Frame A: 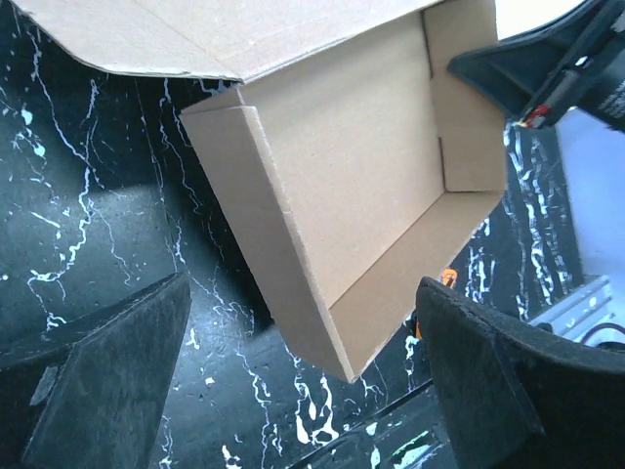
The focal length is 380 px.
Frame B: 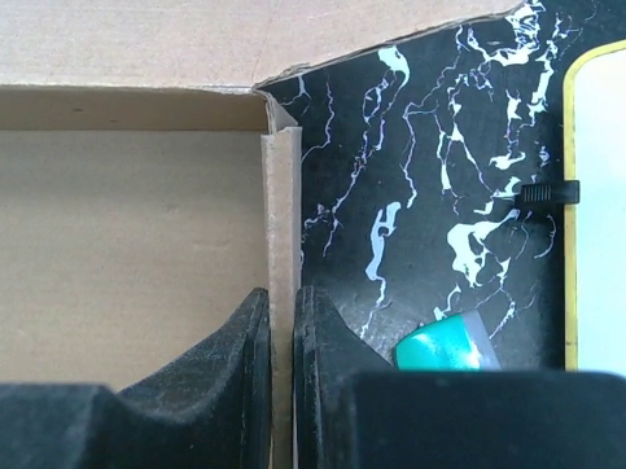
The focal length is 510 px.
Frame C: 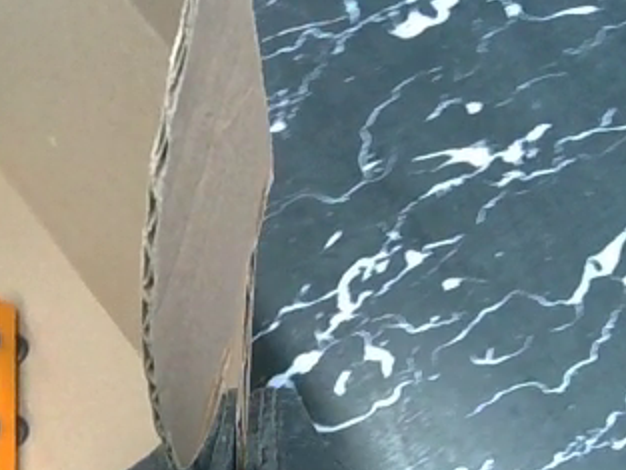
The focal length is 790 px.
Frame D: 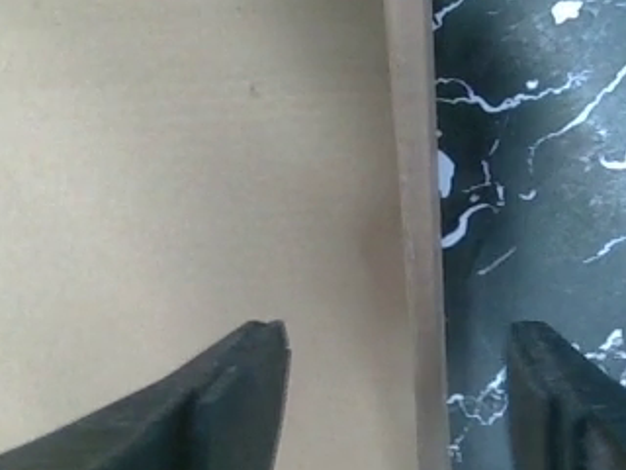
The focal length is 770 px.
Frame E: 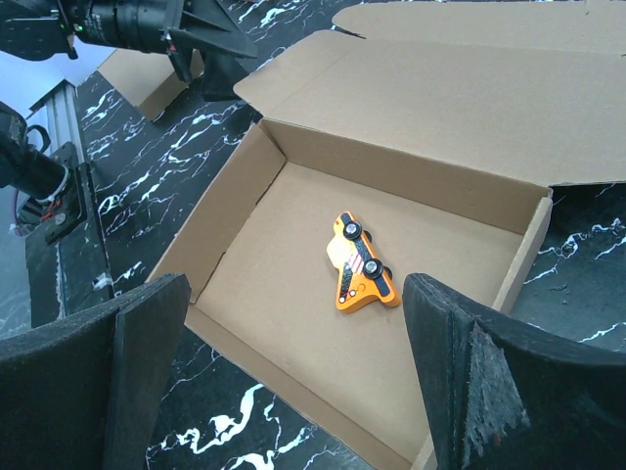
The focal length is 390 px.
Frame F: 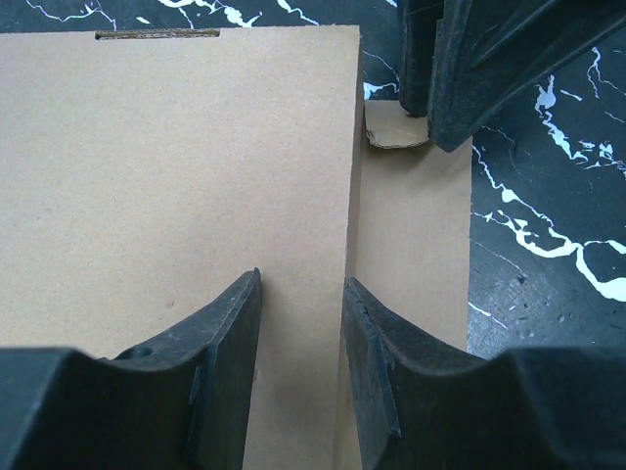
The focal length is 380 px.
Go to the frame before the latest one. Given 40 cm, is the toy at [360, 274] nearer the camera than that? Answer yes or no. Yes.
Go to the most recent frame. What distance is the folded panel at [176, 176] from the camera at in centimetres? 15.9
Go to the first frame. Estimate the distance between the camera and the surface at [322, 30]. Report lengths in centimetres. 19.2
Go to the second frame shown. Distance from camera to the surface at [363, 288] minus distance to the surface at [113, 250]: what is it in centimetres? 13.8
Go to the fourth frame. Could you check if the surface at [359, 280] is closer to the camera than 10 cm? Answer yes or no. No.
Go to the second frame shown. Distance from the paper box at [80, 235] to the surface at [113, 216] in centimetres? 1.4
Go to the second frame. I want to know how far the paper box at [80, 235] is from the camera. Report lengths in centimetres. 17.1
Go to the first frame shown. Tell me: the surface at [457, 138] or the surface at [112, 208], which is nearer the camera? surface at [112, 208]
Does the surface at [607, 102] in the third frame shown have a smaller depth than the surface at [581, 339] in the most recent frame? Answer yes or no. No.
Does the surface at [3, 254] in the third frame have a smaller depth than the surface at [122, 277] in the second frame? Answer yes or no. No.
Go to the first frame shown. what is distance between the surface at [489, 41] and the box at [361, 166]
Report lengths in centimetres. 14.8
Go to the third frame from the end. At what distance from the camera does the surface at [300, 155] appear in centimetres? 19.2
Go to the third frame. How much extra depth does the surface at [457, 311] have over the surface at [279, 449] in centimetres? 25.7
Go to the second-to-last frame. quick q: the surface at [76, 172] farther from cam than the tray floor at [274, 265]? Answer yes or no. Yes.
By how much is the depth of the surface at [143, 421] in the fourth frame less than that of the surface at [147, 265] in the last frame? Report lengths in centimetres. 6.4
